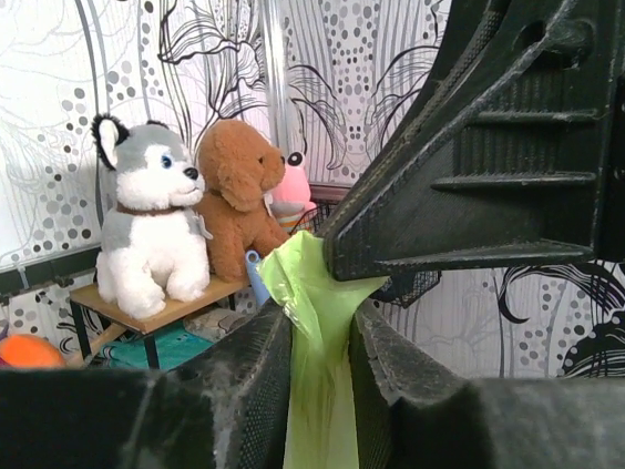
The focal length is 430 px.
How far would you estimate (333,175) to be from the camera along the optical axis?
2.911 feet

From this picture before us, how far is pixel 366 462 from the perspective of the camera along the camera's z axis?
9.3cm

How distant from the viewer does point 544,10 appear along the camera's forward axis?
115mm

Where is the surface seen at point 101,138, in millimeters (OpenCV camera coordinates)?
(-237, -108, 495)

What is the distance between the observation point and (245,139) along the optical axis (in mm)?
616

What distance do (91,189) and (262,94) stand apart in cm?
39.1

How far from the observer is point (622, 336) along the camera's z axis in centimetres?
59.9

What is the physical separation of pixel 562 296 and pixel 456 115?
25.05 inches

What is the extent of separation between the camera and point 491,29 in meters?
0.124

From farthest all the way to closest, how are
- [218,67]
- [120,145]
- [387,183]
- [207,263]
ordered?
1. [218,67]
2. [207,263]
3. [120,145]
4. [387,183]

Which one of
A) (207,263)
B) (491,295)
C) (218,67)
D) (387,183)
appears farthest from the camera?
(218,67)

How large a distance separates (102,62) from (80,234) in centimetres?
26.1

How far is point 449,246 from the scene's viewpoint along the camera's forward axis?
133mm

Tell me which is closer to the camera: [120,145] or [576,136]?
[576,136]

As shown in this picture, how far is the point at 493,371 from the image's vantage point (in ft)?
2.470

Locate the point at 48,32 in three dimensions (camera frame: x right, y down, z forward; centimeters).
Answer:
(-36.0, -27.5, 60.6)

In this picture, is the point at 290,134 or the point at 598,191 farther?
the point at 290,134

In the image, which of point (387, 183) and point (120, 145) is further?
point (120, 145)

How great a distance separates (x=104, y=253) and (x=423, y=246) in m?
0.525

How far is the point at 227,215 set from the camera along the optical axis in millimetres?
612

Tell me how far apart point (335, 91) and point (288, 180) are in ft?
0.625

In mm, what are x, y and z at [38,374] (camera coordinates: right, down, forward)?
(-22, 11, 35)

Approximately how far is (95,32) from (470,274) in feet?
2.299
